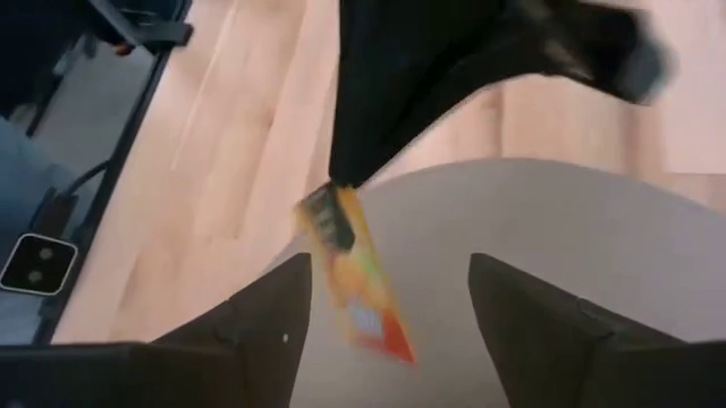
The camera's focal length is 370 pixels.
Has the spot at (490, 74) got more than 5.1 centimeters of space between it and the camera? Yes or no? yes
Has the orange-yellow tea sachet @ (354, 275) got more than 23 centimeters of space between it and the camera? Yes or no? no
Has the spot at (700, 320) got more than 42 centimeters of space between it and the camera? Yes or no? no
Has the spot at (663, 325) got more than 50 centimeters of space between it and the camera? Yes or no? no
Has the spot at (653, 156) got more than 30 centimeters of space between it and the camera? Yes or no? no
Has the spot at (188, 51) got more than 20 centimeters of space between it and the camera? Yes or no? yes
